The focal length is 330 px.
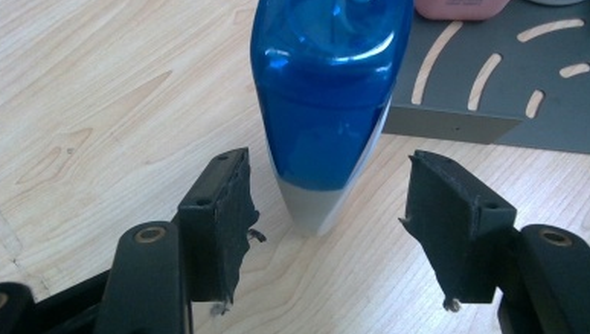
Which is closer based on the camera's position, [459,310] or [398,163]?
[459,310]

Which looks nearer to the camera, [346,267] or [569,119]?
[346,267]

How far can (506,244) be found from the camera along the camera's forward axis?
7.5 cm

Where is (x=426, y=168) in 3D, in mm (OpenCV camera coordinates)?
(39, 0, 97)

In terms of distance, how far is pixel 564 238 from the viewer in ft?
0.224

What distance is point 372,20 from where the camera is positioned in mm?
65

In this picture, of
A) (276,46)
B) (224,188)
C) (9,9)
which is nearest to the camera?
(276,46)

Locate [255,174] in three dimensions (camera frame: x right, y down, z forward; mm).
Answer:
(-27, 5, 230)

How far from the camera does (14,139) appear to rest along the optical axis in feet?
0.806

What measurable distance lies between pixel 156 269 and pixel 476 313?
205 mm

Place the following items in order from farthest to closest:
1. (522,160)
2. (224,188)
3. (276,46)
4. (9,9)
(9,9)
(522,160)
(224,188)
(276,46)

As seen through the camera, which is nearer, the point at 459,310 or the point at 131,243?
the point at 131,243

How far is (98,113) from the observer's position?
249 millimetres

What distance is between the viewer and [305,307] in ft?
0.668

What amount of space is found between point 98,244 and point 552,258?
0.242m

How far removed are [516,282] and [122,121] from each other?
0.255 m

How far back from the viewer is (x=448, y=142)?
23.1 centimetres

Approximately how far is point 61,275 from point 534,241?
0.838 feet

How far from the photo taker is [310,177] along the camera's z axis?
88 millimetres

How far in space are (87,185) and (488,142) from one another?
0.921 ft

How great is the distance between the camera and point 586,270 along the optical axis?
0.196ft

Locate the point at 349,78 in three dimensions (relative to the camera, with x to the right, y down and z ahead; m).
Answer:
(0.011, -0.017, 0.064)

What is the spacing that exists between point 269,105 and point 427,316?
0.185m
